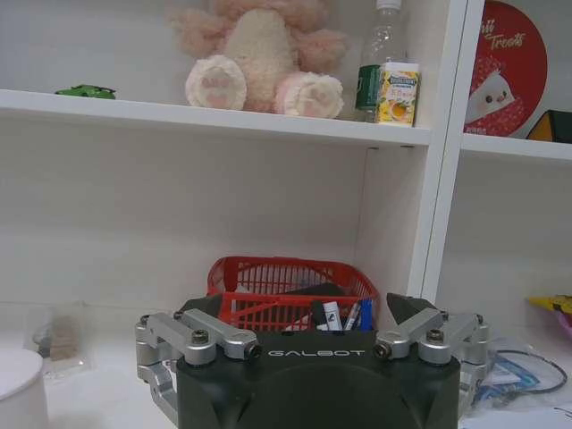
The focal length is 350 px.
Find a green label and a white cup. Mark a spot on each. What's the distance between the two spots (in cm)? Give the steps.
Green label: at (370, 73), depth ≈ 47.4 cm
White cup: at (22, 393), depth ≈ 29.9 cm
Gap across the image ≈ 48.4 cm
Depth gap = 47.4 − 29.9 = 17.5 cm
Distance = √(gap across the image² + depth gap²) = √(48.4² + 17.5²) = 51.5 cm
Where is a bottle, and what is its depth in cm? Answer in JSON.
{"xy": [384, 45], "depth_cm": 47.2}
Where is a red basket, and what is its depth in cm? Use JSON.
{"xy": [261, 308], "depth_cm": 47.6}
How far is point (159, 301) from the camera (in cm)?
65.5
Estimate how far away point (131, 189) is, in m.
0.61
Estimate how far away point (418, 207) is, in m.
0.42
